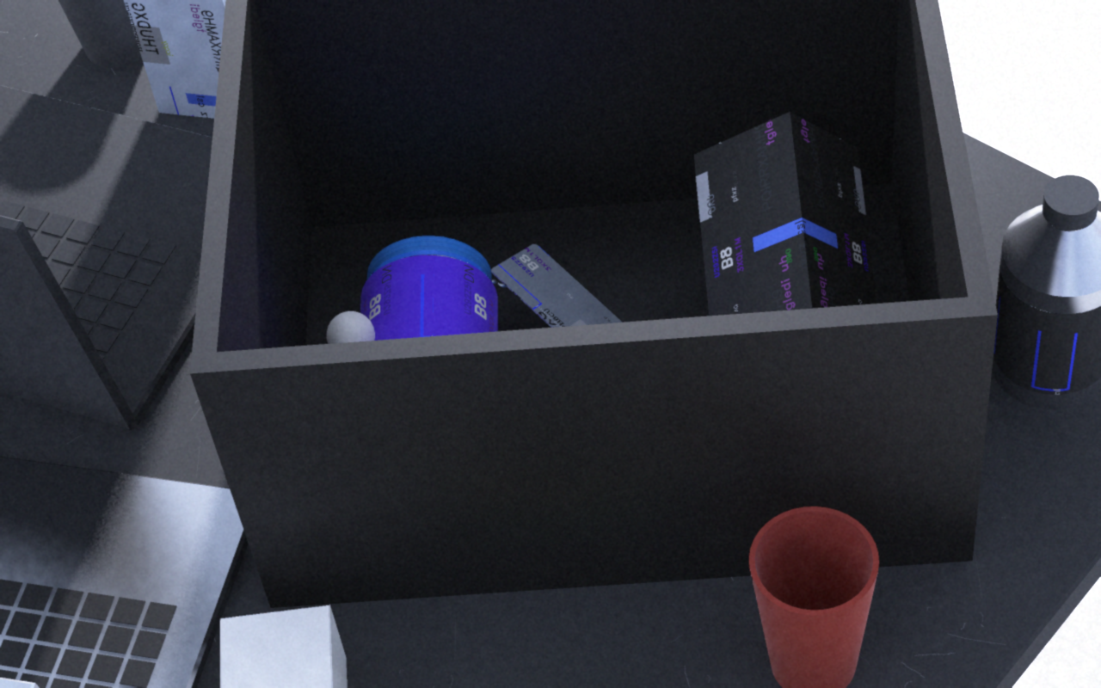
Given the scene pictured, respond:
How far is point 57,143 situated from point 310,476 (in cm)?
44.2

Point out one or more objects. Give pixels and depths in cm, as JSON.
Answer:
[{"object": "bottle", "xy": [1051, 299], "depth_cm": 127.7}, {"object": "cup", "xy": [814, 577], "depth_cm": 124.0}]

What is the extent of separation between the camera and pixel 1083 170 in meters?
2.324

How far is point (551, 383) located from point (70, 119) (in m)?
0.547

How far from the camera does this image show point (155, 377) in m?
1.414

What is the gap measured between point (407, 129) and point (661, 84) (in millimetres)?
161

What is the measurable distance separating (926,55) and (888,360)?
189 millimetres

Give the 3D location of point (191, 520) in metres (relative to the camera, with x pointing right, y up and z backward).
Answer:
(-0.210, -0.104, -1.344)

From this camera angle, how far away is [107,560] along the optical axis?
133.2 centimetres

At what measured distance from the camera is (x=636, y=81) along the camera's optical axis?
1.395 m

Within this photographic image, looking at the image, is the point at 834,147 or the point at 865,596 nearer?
the point at 865,596

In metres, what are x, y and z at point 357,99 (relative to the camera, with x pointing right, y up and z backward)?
(-0.118, 0.149, -1.402)

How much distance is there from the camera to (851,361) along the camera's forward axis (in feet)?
3.770

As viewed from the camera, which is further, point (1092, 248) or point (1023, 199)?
point (1023, 199)

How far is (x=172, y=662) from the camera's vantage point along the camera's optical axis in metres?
1.285

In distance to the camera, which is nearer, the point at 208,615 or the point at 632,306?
the point at 208,615

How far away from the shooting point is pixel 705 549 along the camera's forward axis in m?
1.279

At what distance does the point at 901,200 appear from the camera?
142.0cm
